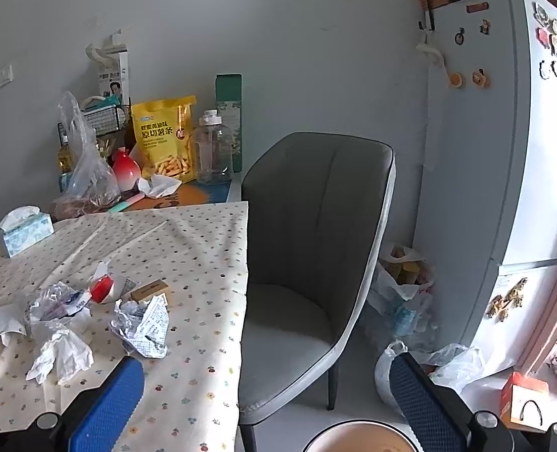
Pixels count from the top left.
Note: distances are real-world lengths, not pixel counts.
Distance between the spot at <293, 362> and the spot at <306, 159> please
~54.2cm.
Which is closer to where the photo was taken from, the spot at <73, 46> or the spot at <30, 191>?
The spot at <73, 46>.
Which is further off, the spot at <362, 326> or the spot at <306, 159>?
The spot at <362, 326>.
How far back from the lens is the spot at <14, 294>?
~38.5cm.
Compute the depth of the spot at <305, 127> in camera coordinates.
~111.9cm.
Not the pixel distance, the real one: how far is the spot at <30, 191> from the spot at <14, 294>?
~104.1cm.
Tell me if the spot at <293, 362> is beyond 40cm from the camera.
Yep.
